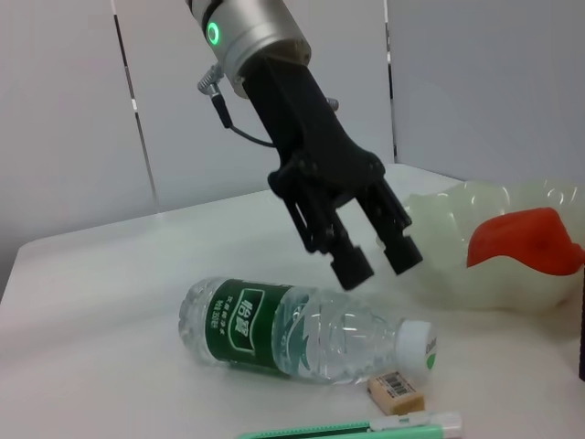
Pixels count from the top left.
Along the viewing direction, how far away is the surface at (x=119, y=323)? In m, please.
Somewhere near 0.498 m.
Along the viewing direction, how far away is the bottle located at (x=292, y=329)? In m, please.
Somewhere near 0.356 m.
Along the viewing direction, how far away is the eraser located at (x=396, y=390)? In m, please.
Somewhere near 0.334 m.
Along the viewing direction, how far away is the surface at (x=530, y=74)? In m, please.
Somewhere near 0.636 m.
